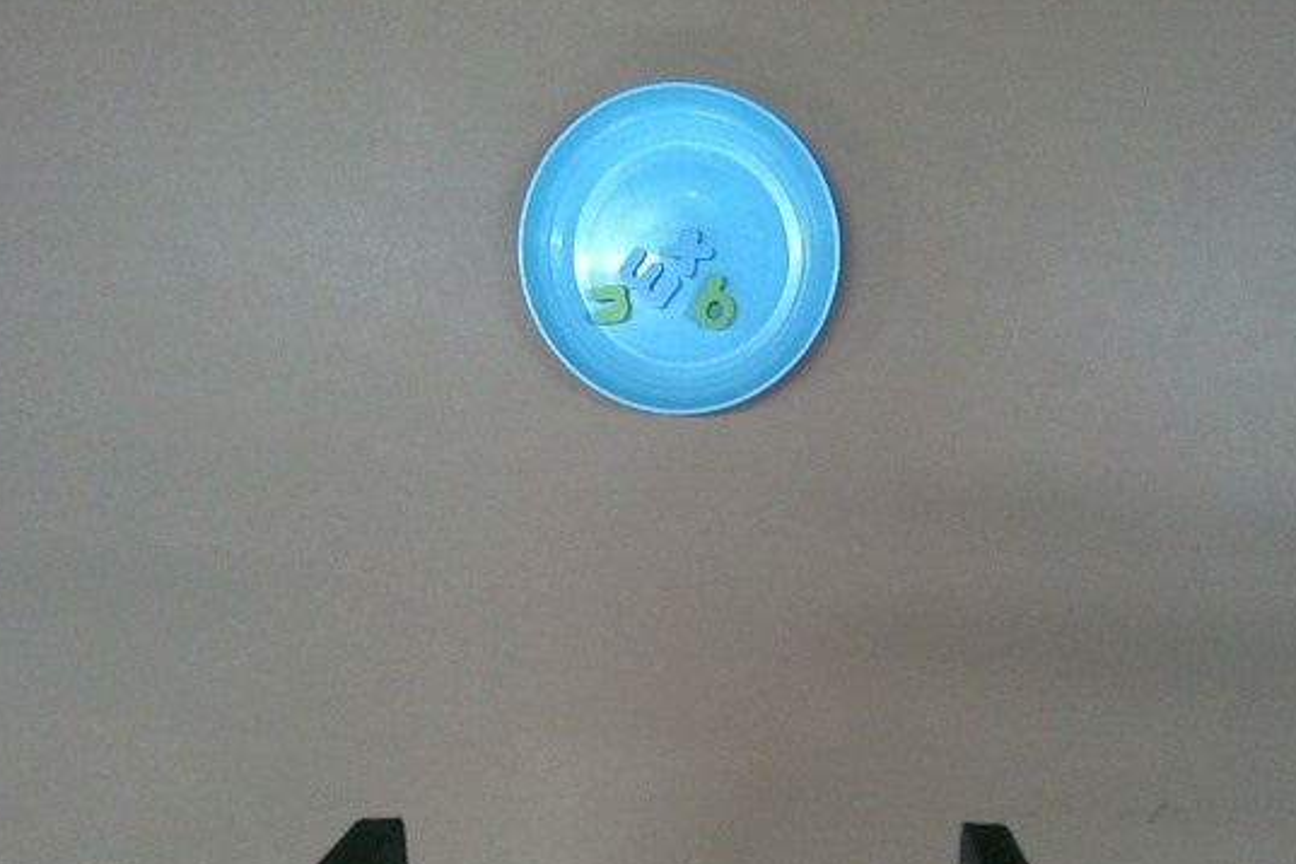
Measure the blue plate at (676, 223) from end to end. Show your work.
True size ≈ 20.0 cm
Endpoints: (679, 85), (679, 413)
Size in the image = 413 - 85 = 328 px
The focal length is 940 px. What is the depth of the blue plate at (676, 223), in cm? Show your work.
Depth = focal length × true size / size in the image = 940 × 20.0 / 328 = 57.3 cm
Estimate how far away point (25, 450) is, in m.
0.624
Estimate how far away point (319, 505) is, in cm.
63.0
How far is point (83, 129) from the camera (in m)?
0.589
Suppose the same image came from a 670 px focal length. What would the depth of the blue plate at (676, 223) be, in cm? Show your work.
Depth = focal length × true size / size in the image = 670 × 20.0 / 328 = 40.9 cm
